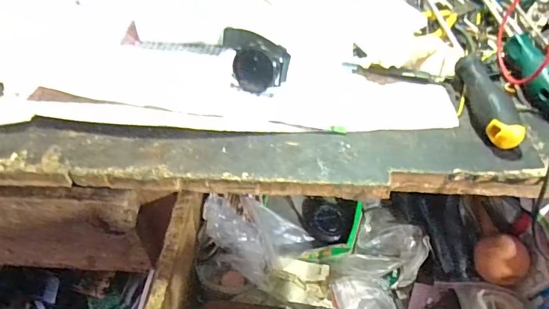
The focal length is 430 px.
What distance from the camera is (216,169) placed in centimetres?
33.4

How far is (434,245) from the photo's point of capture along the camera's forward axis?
0.457 meters

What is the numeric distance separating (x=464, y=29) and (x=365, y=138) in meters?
0.193

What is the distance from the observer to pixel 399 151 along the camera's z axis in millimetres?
350

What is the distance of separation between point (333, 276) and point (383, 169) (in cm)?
15.2

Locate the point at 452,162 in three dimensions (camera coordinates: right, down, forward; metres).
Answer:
(0.140, 0.006, 0.341)

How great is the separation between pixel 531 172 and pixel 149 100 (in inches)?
12.59

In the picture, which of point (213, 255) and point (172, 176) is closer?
point (172, 176)

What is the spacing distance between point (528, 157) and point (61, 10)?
50.5 centimetres

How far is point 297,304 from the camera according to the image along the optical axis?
0.431m

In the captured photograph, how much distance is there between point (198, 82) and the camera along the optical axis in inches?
15.97

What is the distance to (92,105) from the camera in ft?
1.260

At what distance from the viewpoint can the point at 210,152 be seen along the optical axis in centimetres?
34.7

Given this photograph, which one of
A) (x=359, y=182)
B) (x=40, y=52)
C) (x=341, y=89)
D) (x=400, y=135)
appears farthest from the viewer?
(x=40, y=52)

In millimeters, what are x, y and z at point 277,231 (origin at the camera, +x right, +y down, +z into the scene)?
(3, 80, 447)

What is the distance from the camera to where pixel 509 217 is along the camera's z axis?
460mm

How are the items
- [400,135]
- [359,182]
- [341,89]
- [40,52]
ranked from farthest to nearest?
[40,52] > [341,89] > [400,135] > [359,182]

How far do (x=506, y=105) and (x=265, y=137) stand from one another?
195 millimetres

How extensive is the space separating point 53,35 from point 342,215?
14.49 inches

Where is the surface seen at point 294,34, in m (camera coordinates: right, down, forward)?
(0.020, -0.121, 0.437)

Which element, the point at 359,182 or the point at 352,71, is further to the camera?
the point at 352,71

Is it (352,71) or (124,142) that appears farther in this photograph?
(352,71)

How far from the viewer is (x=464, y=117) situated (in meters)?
0.375
